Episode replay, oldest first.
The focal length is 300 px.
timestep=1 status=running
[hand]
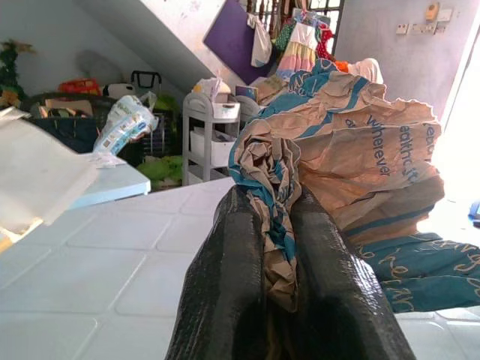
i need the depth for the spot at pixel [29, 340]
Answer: About 23.4 cm.
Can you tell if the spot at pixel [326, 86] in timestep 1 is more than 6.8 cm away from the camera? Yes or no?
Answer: Yes.
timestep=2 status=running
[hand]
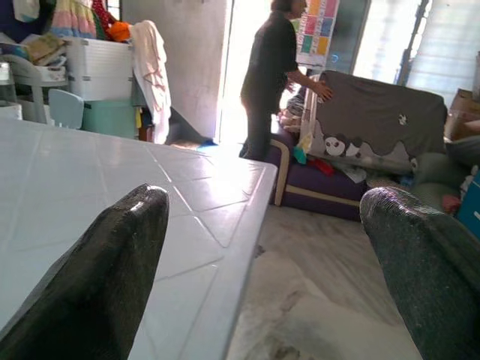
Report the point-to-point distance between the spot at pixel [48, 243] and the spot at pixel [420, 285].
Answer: About 35.6 cm.
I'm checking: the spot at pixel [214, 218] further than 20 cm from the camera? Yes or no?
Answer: Yes.
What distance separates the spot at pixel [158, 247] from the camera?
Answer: About 9.4 cm.
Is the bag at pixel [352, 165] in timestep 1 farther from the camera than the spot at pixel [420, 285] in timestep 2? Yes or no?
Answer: Yes.
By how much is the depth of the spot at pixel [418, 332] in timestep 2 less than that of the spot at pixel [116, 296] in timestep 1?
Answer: 21.1 cm.
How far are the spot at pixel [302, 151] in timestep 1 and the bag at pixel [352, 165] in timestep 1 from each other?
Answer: About 2.0 cm.
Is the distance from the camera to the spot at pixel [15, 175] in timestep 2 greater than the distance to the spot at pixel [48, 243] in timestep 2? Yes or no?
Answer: Yes.
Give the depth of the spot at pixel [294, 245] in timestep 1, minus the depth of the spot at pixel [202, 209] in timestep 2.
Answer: -37.2 cm.
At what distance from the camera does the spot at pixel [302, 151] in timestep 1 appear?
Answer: About 10.4 cm.
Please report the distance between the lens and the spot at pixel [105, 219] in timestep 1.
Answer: About 43.1 cm.
